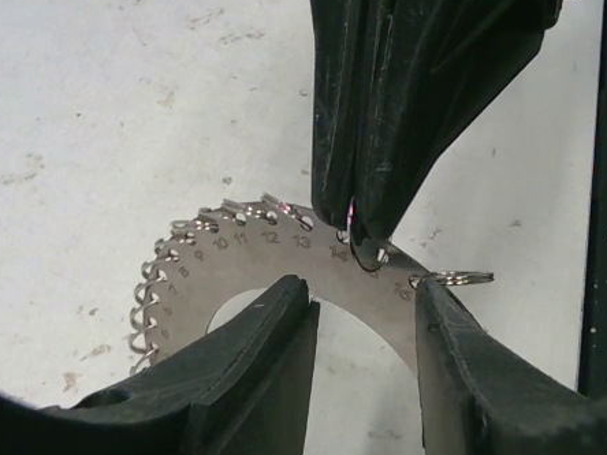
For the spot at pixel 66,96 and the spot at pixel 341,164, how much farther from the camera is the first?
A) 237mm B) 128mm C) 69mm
A
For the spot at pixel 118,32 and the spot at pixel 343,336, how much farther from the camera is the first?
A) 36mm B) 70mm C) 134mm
C
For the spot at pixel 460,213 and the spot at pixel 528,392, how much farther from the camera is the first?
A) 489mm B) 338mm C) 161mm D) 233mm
D
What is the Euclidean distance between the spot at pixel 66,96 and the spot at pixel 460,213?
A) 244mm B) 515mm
A
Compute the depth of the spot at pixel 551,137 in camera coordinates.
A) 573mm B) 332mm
B
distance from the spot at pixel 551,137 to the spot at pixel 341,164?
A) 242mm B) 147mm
A
